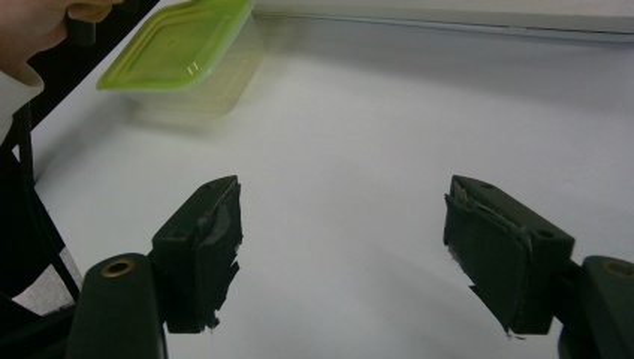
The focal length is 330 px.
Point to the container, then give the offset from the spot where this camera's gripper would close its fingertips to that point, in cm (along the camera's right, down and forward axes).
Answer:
[180,47], offset (-12.6, -12.3, 16.5)

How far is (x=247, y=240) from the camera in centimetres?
20.7

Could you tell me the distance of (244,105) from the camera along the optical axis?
278 millimetres

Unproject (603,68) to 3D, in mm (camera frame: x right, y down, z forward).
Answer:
(147, -57, 165)

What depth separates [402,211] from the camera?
0.173 metres

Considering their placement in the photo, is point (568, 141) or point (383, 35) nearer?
point (568, 141)

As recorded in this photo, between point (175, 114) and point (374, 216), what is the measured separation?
235mm

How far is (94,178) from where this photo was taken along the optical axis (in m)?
0.320

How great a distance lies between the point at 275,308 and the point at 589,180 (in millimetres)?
163

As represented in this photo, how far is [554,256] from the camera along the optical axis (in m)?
0.067

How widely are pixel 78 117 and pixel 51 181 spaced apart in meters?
0.096

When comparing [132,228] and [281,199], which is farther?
[132,228]

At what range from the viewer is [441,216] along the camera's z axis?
163 mm

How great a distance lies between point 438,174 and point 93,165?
0.337 m

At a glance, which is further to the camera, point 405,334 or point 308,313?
point 308,313

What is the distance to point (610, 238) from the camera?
0.426 feet

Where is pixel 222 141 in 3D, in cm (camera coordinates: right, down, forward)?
(-7.7, -3.2, 26.8)

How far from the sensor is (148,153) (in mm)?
303
